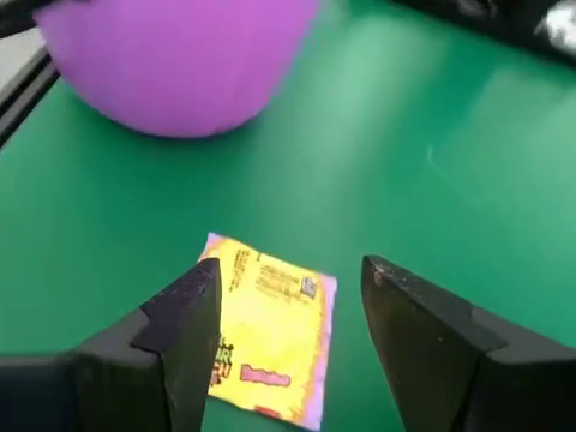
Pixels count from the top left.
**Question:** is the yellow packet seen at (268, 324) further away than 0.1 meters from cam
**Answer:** yes

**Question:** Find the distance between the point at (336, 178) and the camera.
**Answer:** 0.268 meters

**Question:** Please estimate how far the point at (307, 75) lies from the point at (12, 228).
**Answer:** 0.233 meters

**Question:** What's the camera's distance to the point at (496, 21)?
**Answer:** 0.413 meters

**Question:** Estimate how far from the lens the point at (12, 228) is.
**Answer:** 0.187 meters

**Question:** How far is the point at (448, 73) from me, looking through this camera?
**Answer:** 0.372 meters

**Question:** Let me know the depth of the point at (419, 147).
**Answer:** 0.310 meters

